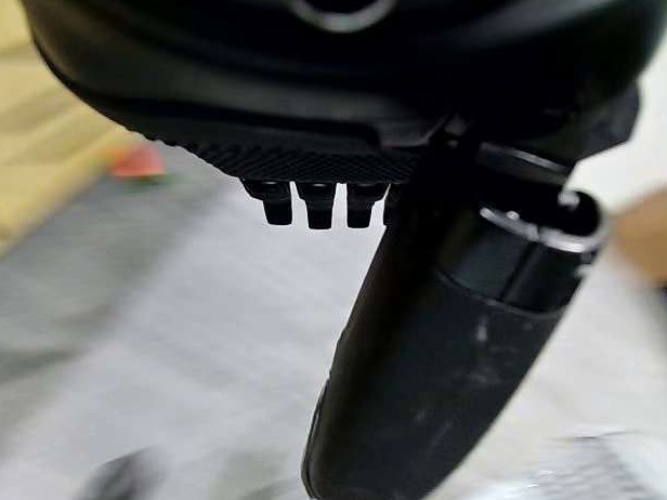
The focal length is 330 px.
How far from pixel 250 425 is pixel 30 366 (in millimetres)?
374

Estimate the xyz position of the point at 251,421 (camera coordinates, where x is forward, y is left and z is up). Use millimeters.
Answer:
(636, 159, -336)

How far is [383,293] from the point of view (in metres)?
0.06

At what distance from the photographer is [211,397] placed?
62.7 cm

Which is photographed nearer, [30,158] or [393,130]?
[393,130]

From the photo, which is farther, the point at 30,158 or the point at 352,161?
the point at 30,158

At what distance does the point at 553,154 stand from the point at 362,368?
51 millimetres

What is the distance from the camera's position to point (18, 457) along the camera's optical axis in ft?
1.59

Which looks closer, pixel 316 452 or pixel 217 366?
pixel 316 452

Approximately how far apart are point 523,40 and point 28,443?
29.04 inches

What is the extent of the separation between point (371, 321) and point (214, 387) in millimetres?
671

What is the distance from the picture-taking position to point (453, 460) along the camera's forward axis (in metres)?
0.07

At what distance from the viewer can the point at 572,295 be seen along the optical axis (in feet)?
0.16

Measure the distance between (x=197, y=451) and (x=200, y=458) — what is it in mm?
12

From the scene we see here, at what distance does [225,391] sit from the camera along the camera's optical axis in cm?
64.1

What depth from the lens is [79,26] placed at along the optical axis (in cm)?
4.9

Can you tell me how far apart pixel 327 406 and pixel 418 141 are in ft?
0.20

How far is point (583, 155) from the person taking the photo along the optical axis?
52 mm

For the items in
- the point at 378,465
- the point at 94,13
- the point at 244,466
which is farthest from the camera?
the point at 244,466

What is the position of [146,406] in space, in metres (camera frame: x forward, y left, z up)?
(0.580, 0.327, -0.275)

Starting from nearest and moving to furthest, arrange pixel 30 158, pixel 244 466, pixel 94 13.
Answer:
1. pixel 94 13
2. pixel 30 158
3. pixel 244 466

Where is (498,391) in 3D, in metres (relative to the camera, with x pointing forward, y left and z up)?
(0.058, -0.030, -0.026)

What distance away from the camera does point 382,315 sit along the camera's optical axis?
60 mm
